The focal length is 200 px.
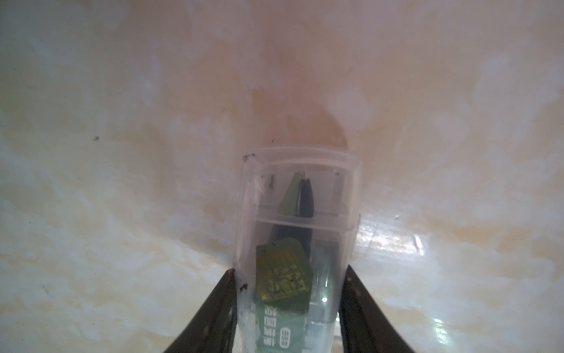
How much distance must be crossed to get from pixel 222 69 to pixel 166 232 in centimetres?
7.6

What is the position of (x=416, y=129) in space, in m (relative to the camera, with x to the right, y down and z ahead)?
(0.046, -0.013, 0.069)

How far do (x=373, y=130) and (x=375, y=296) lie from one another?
0.07 m

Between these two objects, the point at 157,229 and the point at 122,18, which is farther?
the point at 157,229

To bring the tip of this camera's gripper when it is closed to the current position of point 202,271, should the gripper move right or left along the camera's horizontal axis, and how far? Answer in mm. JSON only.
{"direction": "left", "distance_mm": 42}

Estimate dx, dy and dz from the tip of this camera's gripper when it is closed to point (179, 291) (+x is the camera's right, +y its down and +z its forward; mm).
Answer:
(-58, 13, 15)

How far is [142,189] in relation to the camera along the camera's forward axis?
3.54 inches

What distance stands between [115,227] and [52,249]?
48mm

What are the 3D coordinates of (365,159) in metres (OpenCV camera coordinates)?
(0.031, -0.004, 0.074)

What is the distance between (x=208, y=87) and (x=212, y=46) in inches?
0.50

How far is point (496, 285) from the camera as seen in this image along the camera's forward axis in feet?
0.28

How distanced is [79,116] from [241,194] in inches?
2.88

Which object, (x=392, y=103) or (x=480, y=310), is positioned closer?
(x=392, y=103)

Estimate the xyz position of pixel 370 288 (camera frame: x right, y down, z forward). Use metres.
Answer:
(0.041, 0.052, 0.092)

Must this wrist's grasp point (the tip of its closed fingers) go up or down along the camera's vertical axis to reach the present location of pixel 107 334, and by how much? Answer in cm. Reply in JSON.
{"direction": "down", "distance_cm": 5.3}

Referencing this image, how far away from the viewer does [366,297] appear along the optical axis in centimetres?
7.4

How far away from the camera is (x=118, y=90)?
0.247ft

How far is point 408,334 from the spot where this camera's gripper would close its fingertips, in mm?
68

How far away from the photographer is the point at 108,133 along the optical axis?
8.2 cm

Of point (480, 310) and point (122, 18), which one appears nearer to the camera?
point (122, 18)

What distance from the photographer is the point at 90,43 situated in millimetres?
71

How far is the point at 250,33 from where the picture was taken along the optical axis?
2.52 inches

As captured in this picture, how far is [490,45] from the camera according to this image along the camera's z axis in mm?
58

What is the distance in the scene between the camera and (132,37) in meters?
0.07

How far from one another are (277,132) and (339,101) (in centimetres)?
2.4
